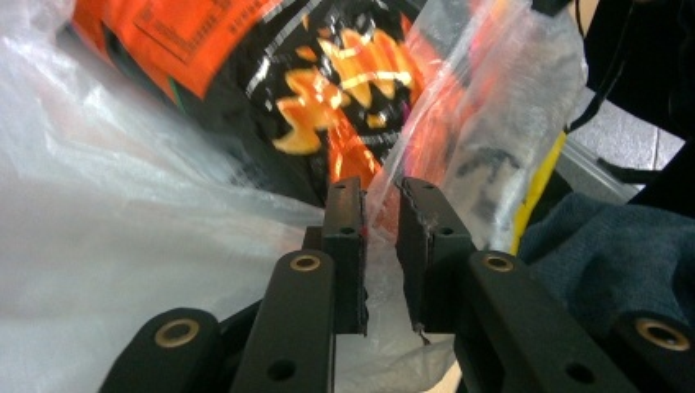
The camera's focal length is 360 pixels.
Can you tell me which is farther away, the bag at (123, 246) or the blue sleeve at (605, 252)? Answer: The blue sleeve
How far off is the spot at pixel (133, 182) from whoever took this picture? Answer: 151 millimetres
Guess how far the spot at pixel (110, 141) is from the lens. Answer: 146 millimetres
